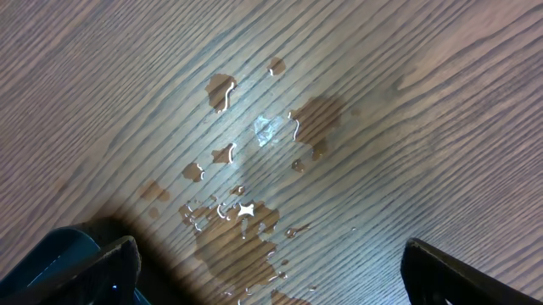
(1) what depth is the point at [45, 83] at
I need it in cm. Roughly is fine.
Solution: 23
(2) what depth is the point at [126, 256] at
I need it in cm. Roughly is fine.
Solution: 9
(3) what depth is the point at [471, 223] at
I need it in cm. Roughly is fine.
Solution: 22
(4) what depth is the point at [171, 30] at
I need it in cm. Roughly is fine.
Solution: 22
(5) what depth is the point at [193, 230] at
I need it in cm. Roughly is fine.
Solution: 24
(6) what depth is the point at [389, 127] at
I need it in cm. Roughly is fine.
Solution: 22
(7) how far the point at [389, 127] from the point at [126, 256]
I need it in cm. Roughly is fine.
Solution: 20
